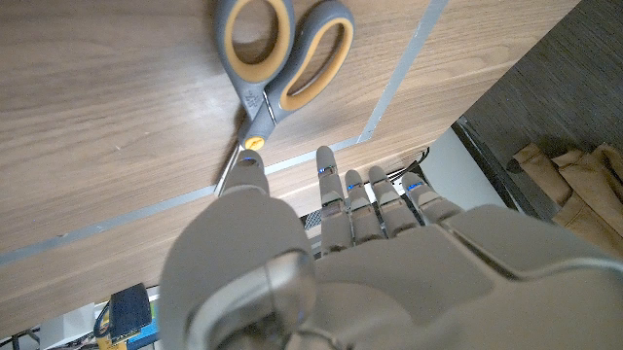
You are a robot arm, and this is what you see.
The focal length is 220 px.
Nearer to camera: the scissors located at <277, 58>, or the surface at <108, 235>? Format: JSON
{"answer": "scissors located at <277, 58>"}
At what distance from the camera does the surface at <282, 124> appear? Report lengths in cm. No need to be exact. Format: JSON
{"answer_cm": 20}
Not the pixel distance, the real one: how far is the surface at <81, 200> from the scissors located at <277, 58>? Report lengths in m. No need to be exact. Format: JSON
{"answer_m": 0.19}
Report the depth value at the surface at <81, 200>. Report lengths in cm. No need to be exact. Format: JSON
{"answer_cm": 18}
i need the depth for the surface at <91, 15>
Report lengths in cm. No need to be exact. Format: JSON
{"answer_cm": 9}
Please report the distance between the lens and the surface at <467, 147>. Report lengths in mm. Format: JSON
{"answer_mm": 1603}
